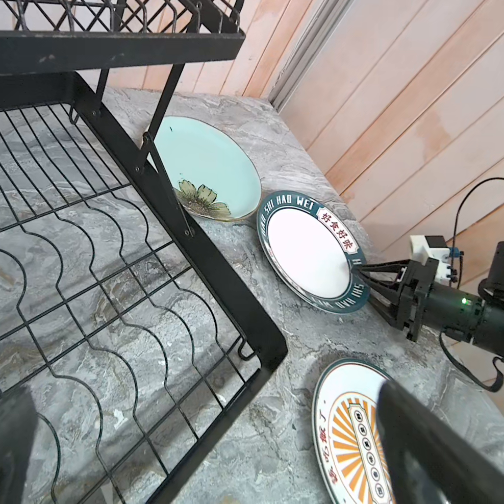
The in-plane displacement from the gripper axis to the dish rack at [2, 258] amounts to 7.6 in to the left and 4.0 in down.
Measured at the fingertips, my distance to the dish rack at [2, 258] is 12.2 in.
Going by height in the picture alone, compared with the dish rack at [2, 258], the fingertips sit lower.
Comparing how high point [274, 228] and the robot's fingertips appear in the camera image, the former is higher.
